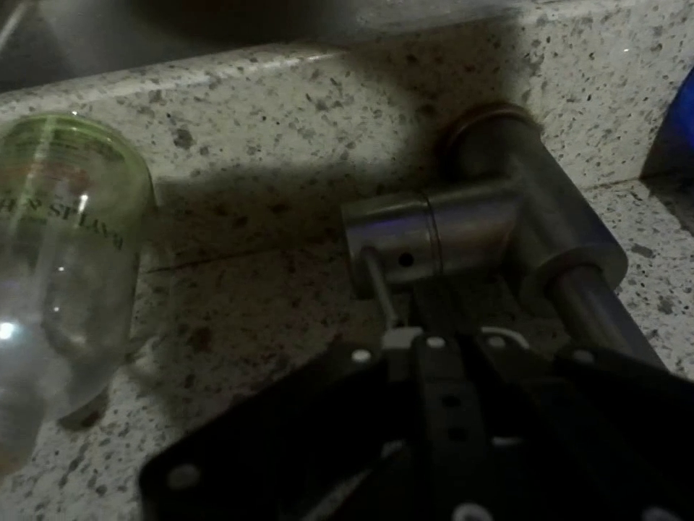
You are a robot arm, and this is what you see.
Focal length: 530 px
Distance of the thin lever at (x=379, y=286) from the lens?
22.0 cm
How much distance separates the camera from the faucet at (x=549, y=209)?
23.5 cm
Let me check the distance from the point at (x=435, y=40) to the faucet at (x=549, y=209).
9.6 cm
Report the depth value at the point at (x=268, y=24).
27.4 cm
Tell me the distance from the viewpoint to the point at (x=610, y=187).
34.0 cm
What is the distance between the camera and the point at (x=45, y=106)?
24.3 cm
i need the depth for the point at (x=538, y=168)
25.4 cm
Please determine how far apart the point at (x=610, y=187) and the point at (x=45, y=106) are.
32.3 cm
